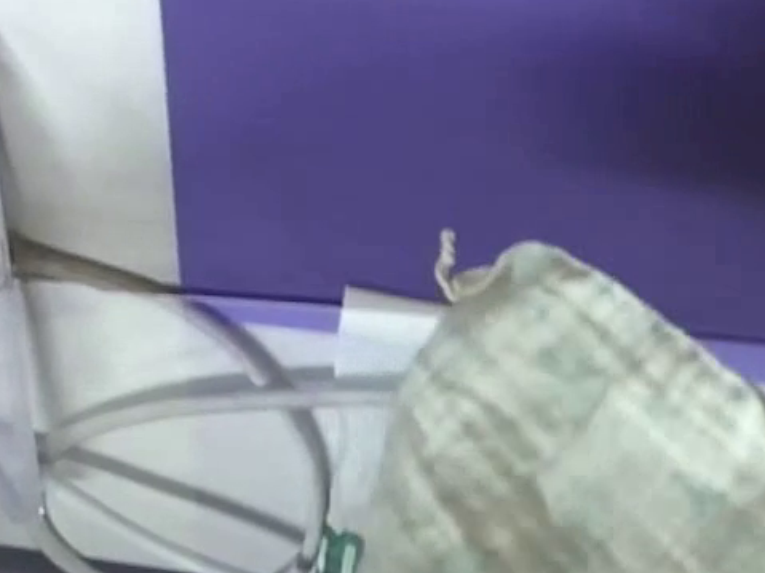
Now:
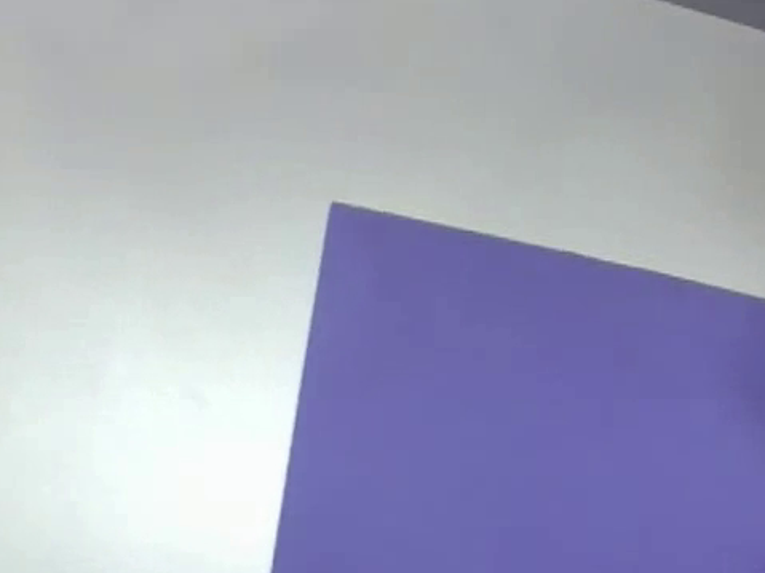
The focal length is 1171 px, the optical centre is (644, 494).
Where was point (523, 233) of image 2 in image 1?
out of view
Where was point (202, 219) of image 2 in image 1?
out of view
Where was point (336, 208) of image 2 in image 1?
out of view
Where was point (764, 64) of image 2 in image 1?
out of view
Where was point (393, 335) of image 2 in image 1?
out of view
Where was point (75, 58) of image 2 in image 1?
out of view
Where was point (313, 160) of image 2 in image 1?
out of view
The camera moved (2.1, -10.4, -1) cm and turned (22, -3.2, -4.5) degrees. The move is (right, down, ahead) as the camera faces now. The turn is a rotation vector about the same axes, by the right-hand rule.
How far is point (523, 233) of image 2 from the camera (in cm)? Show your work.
In image 1: out of view, so can't triangulate
Estimated depth: about 43.1 cm
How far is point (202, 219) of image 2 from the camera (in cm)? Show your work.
In image 1: out of view, so can't triangulate
Estimated depth: about 43.5 cm
